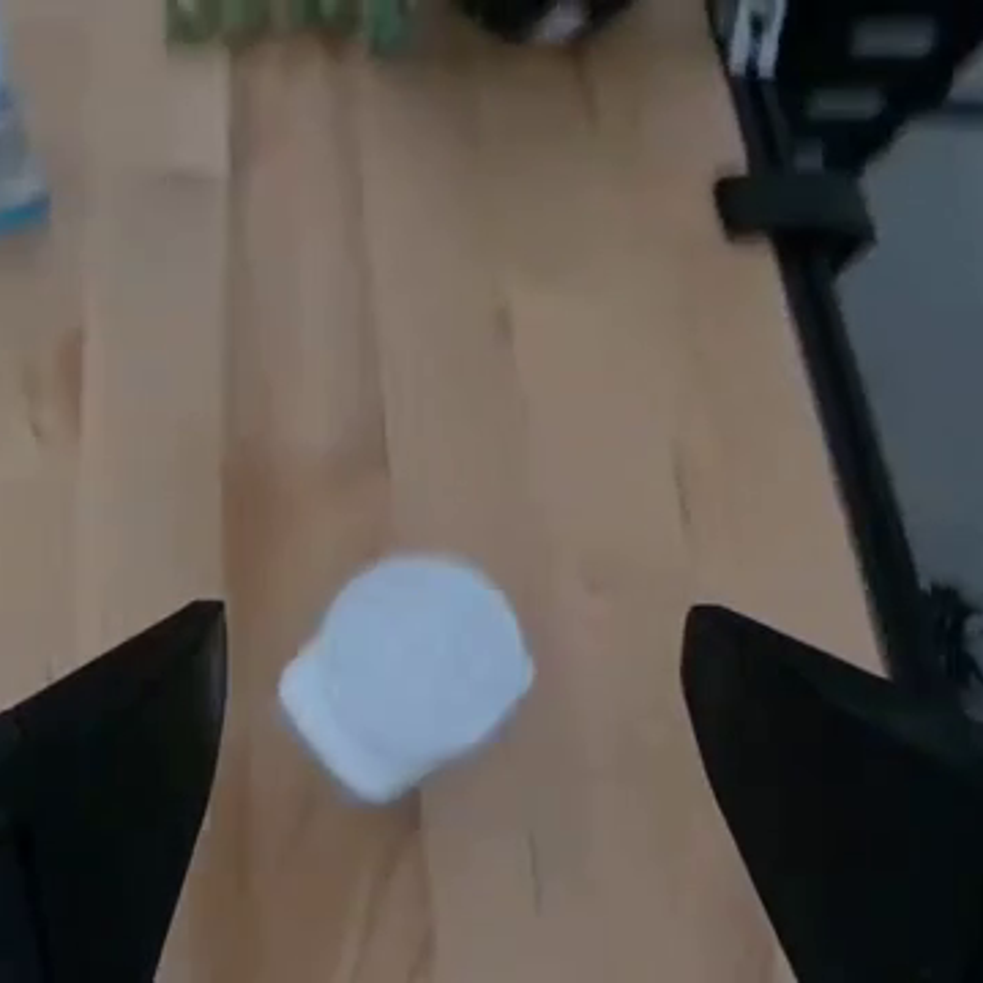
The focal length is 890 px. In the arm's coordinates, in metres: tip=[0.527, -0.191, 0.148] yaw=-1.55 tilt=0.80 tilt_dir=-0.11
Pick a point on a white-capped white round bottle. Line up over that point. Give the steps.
White-capped white round bottle: at (408, 673)
Where the gripper would land: (405, 740)
Offset right in the picture ~ 0.000 m
Offset up in the picture ~ 0.012 m
Picture right, in the arm's axes = (cos(yaw), sin(yaw)) = (cos(-1.55), sin(-1.55)) = (0.021, -1.000)
Picture up, in the arm's axes = (-sin(yaw), cos(yaw)) = (1.000, 0.021)
Move = offset right * picture right + offset up * picture up = 0.000 * (0.021, -1.000) + 0.012 * (1.000, 0.021) = (0.012, 0.000) m
Target = tip + move = (0.527, -0.191) + (0.012, 0.000) = (0.539, -0.191) m
Length of the move = sqrt(0.012**2 + 0.000**2) = 0.012 m
Lined up to begin with (within 0.02 m)? 0.012 < 0.02, so yes
